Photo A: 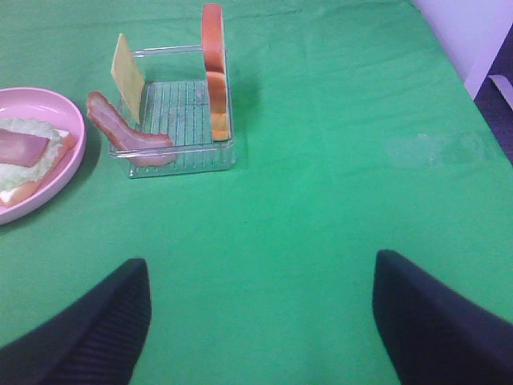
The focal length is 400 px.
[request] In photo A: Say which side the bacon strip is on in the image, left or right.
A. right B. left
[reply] B. left
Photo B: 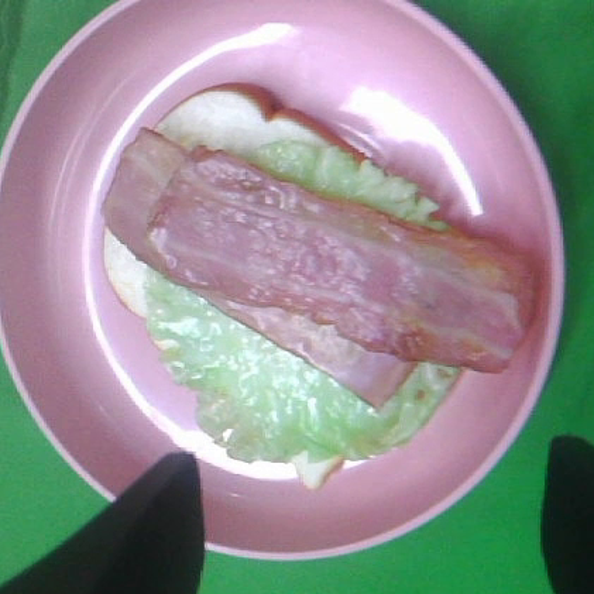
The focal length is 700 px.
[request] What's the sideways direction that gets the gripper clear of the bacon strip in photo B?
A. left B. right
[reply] A. left
